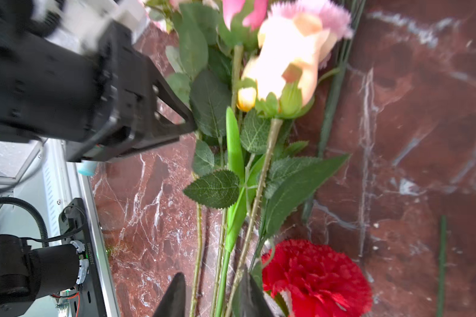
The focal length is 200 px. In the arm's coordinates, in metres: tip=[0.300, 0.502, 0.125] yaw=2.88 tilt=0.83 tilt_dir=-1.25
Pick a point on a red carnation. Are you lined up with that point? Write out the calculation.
Red carnation: at (316, 275)
Spot straight below the gripper: (262, 253)
Error right in the image ≈ 0.039 m
Error up in the image ≈ -0.007 m
Image right, in the arm's axes = (cos(yaw), sin(yaw)) = (cos(2.88), sin(2.88)) = (-0.966, 0.259)
Image up, in the arm's axes = (-sin(yaw), cos(yaw)) = (-0.259, -0.966)
Move = error right × image right + error up × image up = 0.039 × (-0.966, 0.259) + (-0.007) × (-0.259, -0.966) = (-0.036, 0.017) m
Target = tip + move = (0.300, 0.502) + (-0.036, 0.017) = (0.264, 0.519) m
Length of the move = √((-0.036)² + 0.017²) = 0.040 m
Lined up (within 0.02 m)? 0.040 ≥ 0.02, so no
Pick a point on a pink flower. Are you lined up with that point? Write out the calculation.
Pink flower: at (250, 22)
Spot straight below the gripper: (262, 253)
Error right in the image ≈ 0.011 m (as if seen from straight overhead; perspective puts the point's pixel left of the landing spot)
Error up in the image ≈ 0.159 m
Image right, in the arm's axes = (cos(yaw), sin(yaw)) = (cos(2.88), sin(2.88)) = (-0.966, 0.259)
Image up, in the arm's axes = (-sin(yaw), cos(yaw)) = (-0.259, -0.966)
Move = error right × image right + error up × image up = 0.011 × (-0.966, 0.259) + 0.159 × (-0.259, -0.966) = (-0.052, -0.151) m
Target = tip + move = (0.300, 0.502) + (-0.052, -0.151) = (0.248, 0.351) m
Length of the move = √((-0.052)² + (-0.151)²) = 0.160 m
Lined up (within 0.02 m)? 0.160 ≥ 0.02, so no
